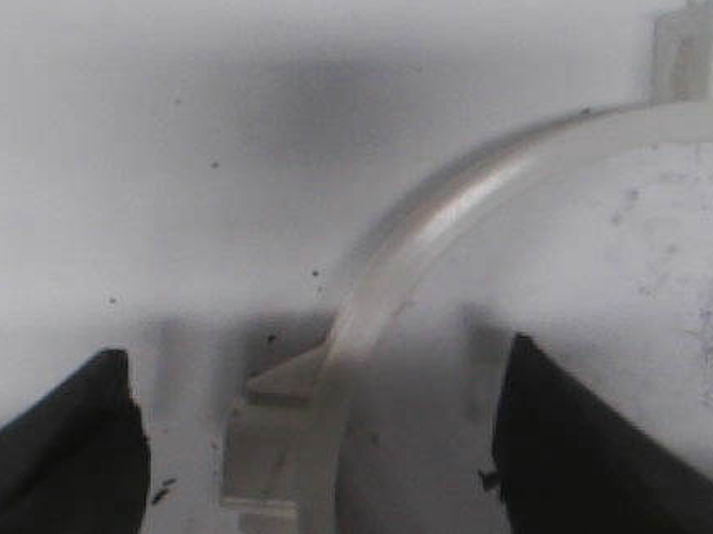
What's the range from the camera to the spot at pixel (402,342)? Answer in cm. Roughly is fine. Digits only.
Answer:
14
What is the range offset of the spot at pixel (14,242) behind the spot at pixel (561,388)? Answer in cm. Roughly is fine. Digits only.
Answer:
3
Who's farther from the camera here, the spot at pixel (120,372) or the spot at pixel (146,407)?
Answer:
spot at pixel (146,407)
